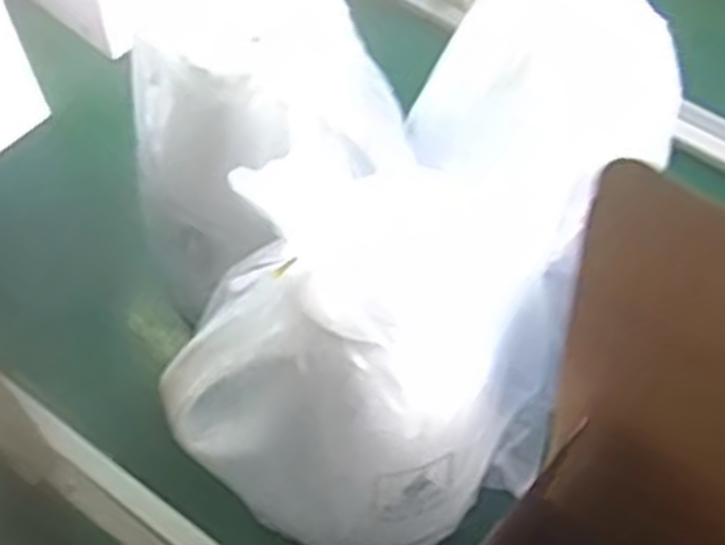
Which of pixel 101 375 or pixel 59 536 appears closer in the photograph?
pixel 59 536

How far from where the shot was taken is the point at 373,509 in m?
0.579

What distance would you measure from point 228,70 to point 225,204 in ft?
0.270

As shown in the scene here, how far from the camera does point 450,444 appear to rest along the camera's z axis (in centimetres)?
54.8

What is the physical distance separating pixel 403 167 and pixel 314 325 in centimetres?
11.1

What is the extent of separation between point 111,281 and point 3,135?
24.2 cm

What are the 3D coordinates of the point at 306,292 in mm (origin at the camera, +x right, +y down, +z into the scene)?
(-27, 10, 476)

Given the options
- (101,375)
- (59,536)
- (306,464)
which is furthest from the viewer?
(101,375)

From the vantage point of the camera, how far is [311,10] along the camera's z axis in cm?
58.5

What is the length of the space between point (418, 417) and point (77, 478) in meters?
0.315

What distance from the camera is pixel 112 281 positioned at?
1.029 meters

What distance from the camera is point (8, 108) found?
0.807 metres

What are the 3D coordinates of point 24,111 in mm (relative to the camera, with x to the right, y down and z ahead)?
(-289, -138, 828)

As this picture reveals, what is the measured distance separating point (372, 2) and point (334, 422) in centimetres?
52.3

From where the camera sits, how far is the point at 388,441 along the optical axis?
0.525 metres

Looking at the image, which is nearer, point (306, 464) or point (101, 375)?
point (306, 464)

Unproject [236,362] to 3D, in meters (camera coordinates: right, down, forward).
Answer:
(-0.064, 0.045, 0.492)

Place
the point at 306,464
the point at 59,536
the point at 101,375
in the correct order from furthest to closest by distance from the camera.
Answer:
the point at 101,375, the point at 59,536, the point at 306,464

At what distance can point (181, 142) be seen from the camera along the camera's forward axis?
583 mm

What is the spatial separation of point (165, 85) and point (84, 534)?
34.1cm

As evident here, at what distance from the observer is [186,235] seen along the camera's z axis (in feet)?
2.071

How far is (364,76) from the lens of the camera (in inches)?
23.51
